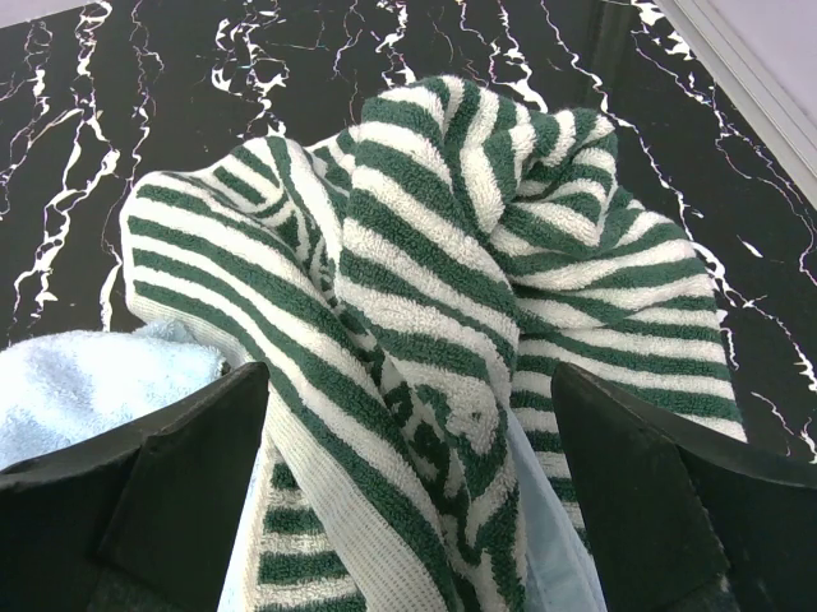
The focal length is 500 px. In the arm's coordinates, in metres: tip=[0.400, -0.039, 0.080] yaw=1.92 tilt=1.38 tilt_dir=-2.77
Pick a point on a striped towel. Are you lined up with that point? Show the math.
Striped towel: pixel (412, 264)
Going straight down, the gripper lands at: (407, 376)
Offset right in the image ~ 0.003 m
Offset up in the image ~ 0.030 m
Image right, in the arm's axes = (cos(yaw), sin(yaw)) = (cos(1.92), sin(1.92)) = (-0.342, 0.940)
Image up, in the arm's axes = (-sin(yaw), cos(yaw)) = (-0.940, -0.342)
Move = offset right * image right + offset up * image up = 0.003 * (-0.342, 0.940) + 0.030 * (-0.940, -0.342) = (-0.029, -0.007) m
New position = tip + move = (0.400, -0.039) + (-0.029, -0.007) = (0.371, -0.046) m
Distance to move = sqrt((-0.029)**2 + (-0.007)**2) = 0.030 m
Lined up (within 0.02 m)? 0.030 >= 0.02, so no
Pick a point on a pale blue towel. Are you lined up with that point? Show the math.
Pale blue towel: pixel (563, 579)
Going straight down, the gripper lands at: (407, 376)
Offset right in the image ~ 0.042 m
Offset up in the image ~ -0.054 m
Image right, in the arm's axes = (cos(yaw), sin(yaw)) = (cos(1.92), sin(1.92)) = (-0.342, 0.940)
Image up, in the arm's axes = (-sin(yaw), cos(yaw)) = (-0.940, -0.342)
Move = offset right * image right + offset up * image up = 0.042 * (-0.342, 0.940) + (-0.054) * (-0.940, -0.342) = (0.036, 0.058) m
New position = tip + move = (0.400, -0.039) + (0.036, 0.058) = (0.436, 0.019) m
Distance to move = sqrt(0.036**2 + 0.058**2) = 0.068 m
Lined up (within 0.02 m)? 0.068 >= 0.02, so no
